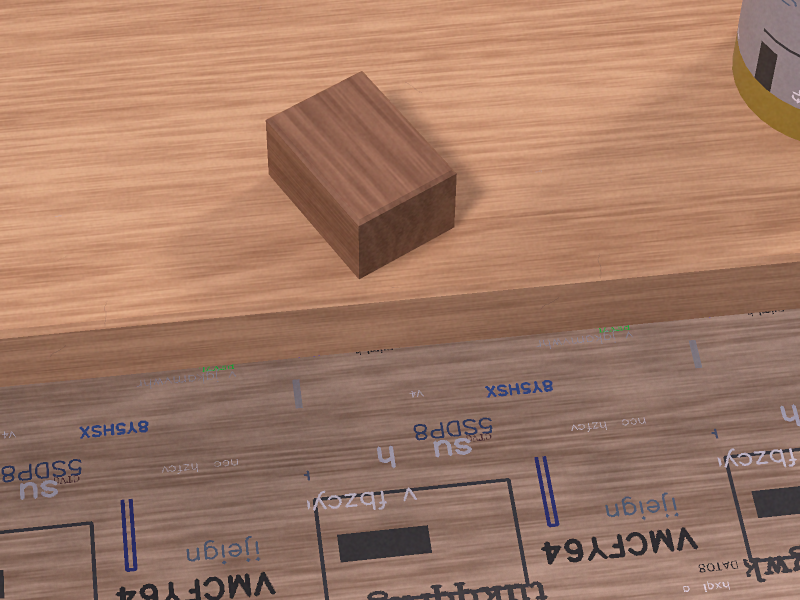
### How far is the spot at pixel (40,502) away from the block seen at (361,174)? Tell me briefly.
Approximately 1.04 m.

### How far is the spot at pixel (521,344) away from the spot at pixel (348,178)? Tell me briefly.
Approximately 1.09 m.

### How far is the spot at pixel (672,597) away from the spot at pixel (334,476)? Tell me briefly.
Approximately 0.26 m.

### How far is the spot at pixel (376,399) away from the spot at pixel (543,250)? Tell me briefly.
Approximately 1.03 m.

